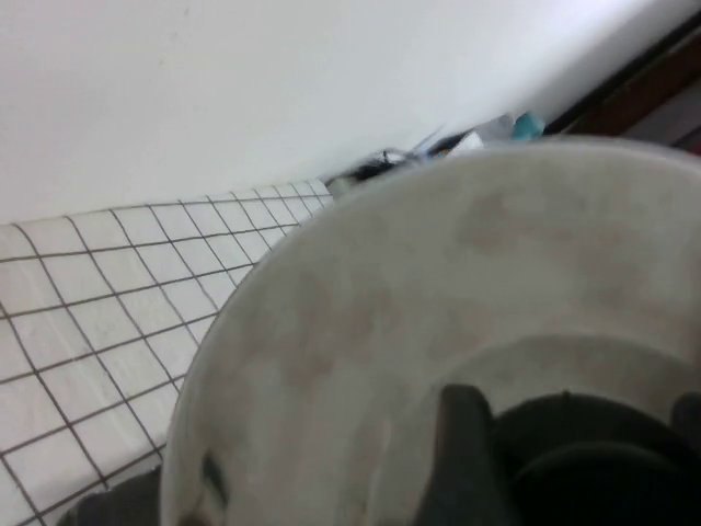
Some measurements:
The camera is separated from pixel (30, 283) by 43.1 cm.
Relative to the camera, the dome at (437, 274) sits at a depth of 16.4 cm.
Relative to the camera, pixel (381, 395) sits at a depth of 17.0 cm.
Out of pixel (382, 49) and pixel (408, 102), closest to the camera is pixel (382, 49).
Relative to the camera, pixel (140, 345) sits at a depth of 47.2 cm.
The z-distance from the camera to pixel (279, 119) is 57.8 cm.
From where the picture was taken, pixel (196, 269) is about 56.7 cm away.
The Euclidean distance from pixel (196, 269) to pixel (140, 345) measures 11.1 cm.
